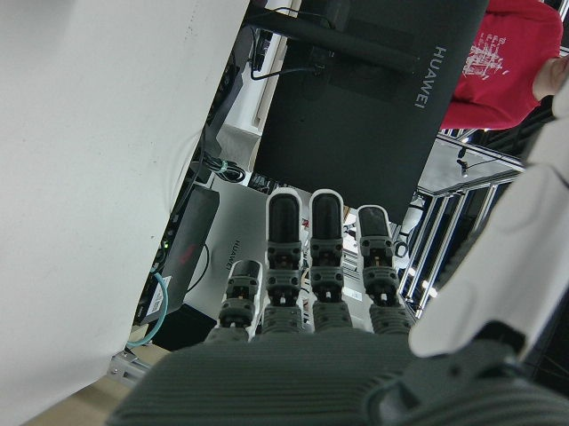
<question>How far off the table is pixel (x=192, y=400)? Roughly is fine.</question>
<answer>224 mm</answer>
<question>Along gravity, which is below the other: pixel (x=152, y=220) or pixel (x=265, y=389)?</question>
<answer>Pixel (x=152, y=220)</answer>
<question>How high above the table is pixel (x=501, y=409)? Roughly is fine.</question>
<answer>273 mm</answer>
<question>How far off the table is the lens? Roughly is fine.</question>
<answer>240 mm</answer>
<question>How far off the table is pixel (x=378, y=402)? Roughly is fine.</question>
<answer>258 mm</answer>
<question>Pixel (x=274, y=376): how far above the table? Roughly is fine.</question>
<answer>237 mm</answer>
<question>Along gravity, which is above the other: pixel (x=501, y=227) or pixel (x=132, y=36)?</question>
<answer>Pixel (x=501, y=227)</answer>
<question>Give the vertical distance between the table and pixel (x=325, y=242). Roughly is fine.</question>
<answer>234 mm</answer>
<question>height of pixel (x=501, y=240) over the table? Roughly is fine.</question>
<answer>268 mm</answer>
